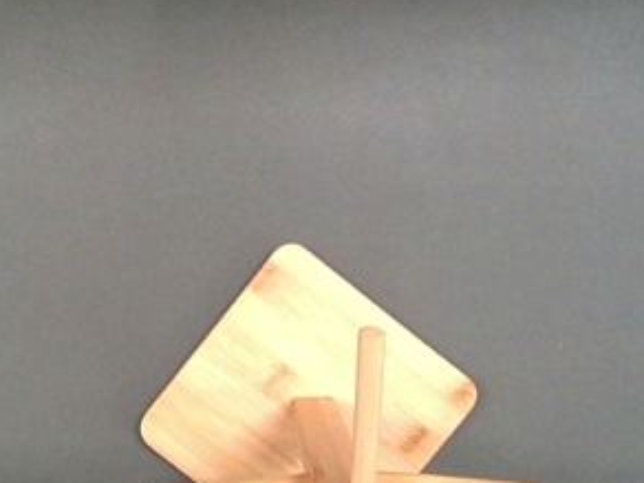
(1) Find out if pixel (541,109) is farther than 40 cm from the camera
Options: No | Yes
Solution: Yes
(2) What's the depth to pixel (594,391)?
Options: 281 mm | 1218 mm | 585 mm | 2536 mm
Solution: 585 mm
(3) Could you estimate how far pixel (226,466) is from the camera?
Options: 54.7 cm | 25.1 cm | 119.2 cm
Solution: 54.7 cm
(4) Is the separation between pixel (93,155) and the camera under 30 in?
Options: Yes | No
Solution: Yes
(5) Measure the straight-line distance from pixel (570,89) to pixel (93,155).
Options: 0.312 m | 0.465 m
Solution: 0.312 m
